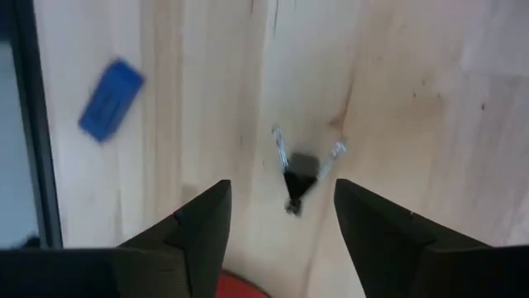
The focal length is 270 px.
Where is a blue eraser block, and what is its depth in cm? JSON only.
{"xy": [111, 98], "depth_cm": 15.2}
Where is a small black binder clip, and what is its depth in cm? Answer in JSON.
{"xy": [301, 172], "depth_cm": 14.6}
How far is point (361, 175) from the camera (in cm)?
14.1
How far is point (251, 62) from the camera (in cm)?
13.9
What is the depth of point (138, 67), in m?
0.153
